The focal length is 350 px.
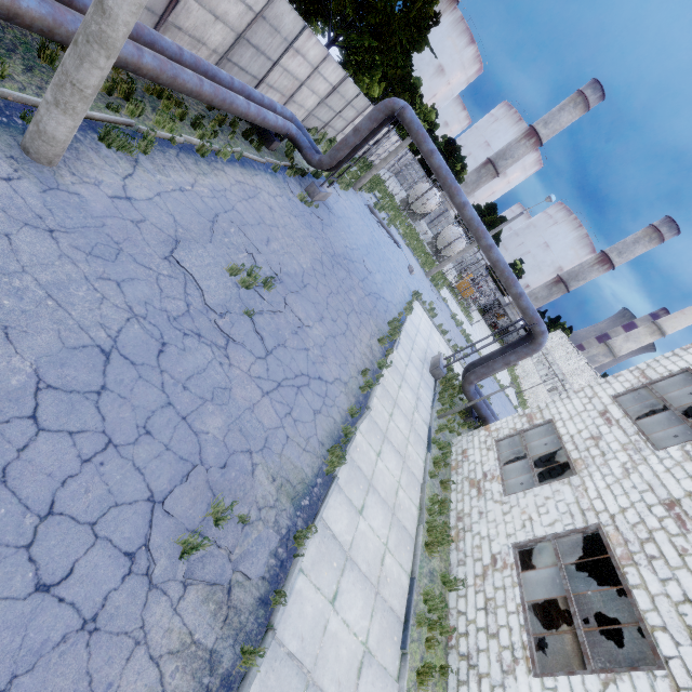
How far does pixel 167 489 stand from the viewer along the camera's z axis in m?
4.75

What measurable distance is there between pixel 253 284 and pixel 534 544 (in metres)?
9.52

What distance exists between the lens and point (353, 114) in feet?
79.5

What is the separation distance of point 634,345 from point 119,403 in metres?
62.5

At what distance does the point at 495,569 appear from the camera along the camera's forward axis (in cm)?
865

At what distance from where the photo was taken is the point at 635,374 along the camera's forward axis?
11391 millimetres

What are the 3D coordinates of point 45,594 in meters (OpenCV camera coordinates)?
(-2.94, 2.43, 3.39)

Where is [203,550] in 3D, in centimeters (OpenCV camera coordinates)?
(-194, 280, 473)

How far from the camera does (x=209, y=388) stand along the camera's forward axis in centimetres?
612

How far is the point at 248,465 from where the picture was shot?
5.98 meters

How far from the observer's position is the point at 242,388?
22.2ft

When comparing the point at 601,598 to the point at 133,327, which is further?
the point at 601,598

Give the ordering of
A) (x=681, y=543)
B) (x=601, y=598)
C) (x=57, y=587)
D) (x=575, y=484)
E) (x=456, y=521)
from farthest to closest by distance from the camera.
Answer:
1. (x=601, y=598)
2. (x=456, y=521)
3. (x=575, y=484)
4. (x=681, y=543)
5. (x=57, y=587)

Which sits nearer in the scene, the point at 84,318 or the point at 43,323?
the point at 43,323

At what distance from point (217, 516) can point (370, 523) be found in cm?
401

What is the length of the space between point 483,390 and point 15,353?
84.1ft

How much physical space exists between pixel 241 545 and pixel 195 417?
2073 mm

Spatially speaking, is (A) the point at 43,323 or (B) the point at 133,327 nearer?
(A) the point at 43,323

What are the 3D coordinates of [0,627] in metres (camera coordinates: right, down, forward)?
(-3.07, 2.50, 3.07)

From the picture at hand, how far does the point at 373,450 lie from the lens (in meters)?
9.41

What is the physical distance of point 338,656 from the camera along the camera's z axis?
218 inches

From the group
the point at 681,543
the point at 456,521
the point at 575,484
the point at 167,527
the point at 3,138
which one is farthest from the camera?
the point at 456,521

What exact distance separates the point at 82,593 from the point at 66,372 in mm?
2552
